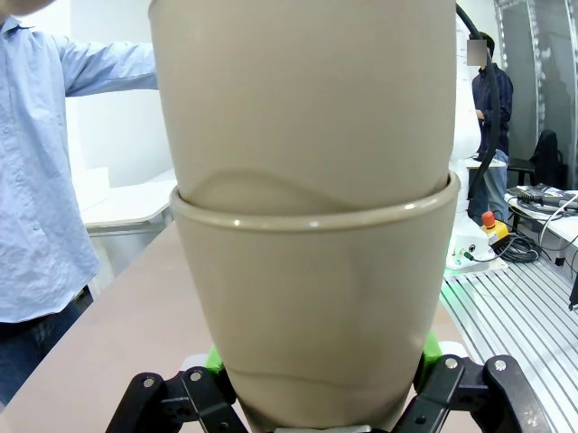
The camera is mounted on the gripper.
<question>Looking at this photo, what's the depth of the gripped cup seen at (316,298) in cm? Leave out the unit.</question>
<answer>6.5</answer>
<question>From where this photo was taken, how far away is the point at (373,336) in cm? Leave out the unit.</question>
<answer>7.2</answer>
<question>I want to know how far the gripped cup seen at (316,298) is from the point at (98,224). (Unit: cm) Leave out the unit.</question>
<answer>123.4</answer>
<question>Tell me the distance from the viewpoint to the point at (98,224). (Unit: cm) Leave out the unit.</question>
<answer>107.4</answer>
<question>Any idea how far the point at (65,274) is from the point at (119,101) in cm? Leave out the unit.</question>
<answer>199.2</answer>
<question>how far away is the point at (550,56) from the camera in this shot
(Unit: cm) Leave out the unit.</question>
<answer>208.3</answer>
